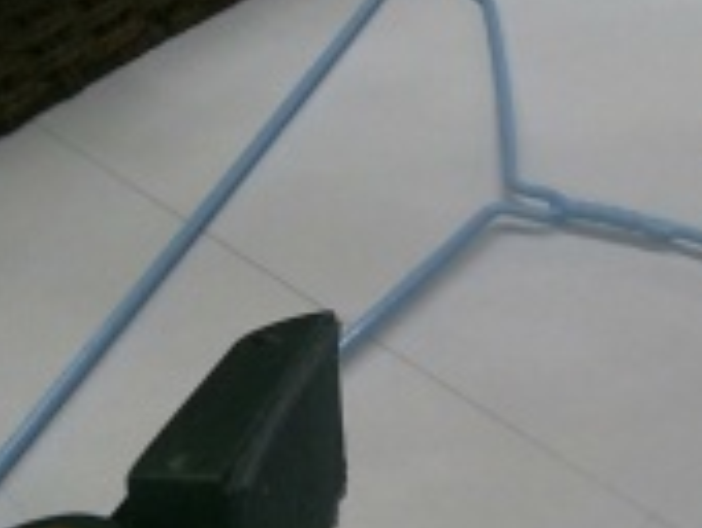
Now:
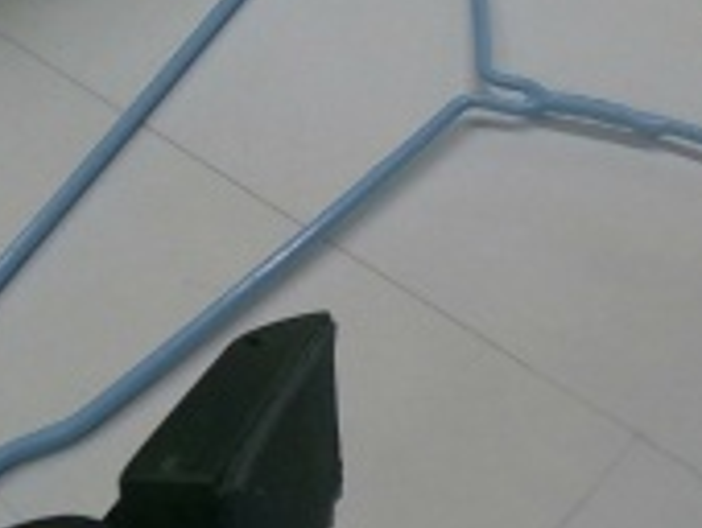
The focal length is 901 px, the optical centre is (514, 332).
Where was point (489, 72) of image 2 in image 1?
[515, 182]
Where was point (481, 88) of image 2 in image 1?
[508, 197]
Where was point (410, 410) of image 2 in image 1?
[447, 493]
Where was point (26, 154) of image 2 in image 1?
[99, 259]
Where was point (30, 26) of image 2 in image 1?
[101, 141]
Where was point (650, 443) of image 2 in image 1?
[663, 523]
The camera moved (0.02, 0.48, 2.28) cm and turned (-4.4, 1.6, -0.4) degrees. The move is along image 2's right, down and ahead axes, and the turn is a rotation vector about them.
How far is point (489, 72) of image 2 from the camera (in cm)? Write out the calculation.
Same point in image 1: (515, 182)
Lens distortion: small
Without the rotation = (515, 182) rotated by (4.4, -1.6, 0.4) degrees = (491, 110)
Shift in y = 110 - 72 = 38 px
Pixels from centre = 110 - 332 = -222 px
Depth = (focal length * move down - pixels from centre * move ahead) / shift = (901 * 0.48 - (-222) * 2.28) / 38 = (432.48 - (-506.16)) / 38 = 938.64 / 38 = 24.7 cm
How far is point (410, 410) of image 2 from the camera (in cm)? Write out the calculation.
Same point in image 1: (447, 493)
Lens distortion: small
Without the rotation = (447, 493) rotated by (4.4, -1.6, 0.4) degrees = (422, 422)
Shift in x = 422 - 410 = 12 px
Pixels from centre = 422 - 514 = -92 px
Depth = (focal length * move right - pixels from centre * move ahead) / shift = (901 * 0.02 - (-92) * 2.28) / 12 = (18.02 - (-209.76)) / 12 = 227.78 / 12 = 19.0 cm
